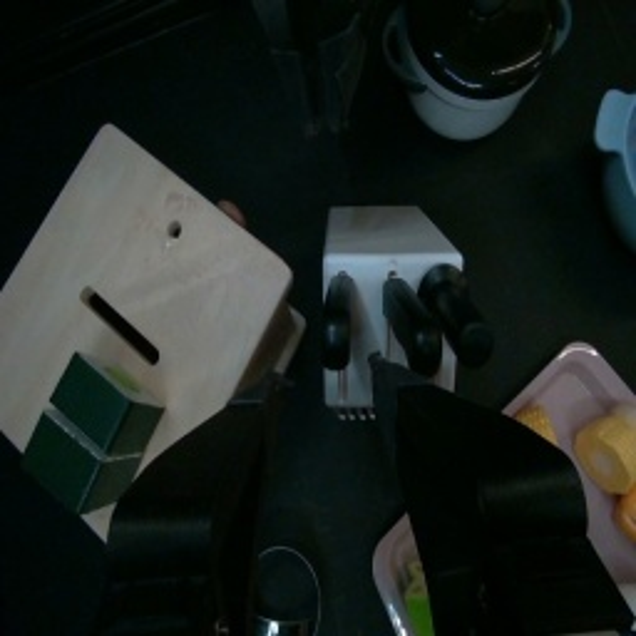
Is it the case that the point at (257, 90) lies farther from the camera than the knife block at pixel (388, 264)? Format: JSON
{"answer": true}
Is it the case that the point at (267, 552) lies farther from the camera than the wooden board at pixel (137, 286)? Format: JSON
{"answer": true}
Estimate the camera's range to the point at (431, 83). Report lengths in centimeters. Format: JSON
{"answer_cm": 28.8}
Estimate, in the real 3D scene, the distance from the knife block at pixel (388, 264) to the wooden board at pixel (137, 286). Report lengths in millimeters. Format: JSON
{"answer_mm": 142}
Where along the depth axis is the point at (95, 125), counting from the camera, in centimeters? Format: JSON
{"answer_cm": 36.4}
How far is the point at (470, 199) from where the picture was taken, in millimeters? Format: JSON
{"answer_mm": 330}
